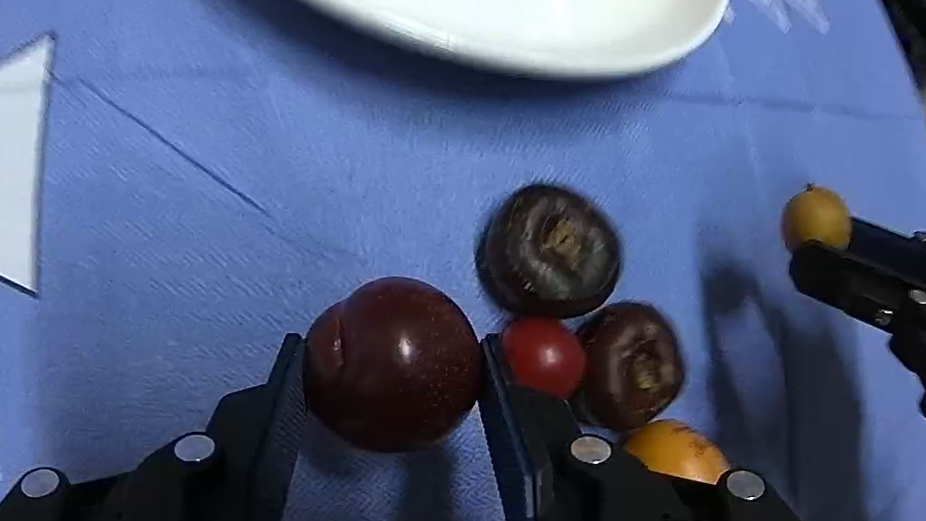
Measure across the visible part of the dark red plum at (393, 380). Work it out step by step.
True span ≈ 3.9 cm
Opposite edges: (393, 277), (393, 454)
Span in the image = 454 - 277 = 177 px
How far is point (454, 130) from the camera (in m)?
0.174
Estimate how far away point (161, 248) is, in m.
0.145
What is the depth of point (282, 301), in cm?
14.9
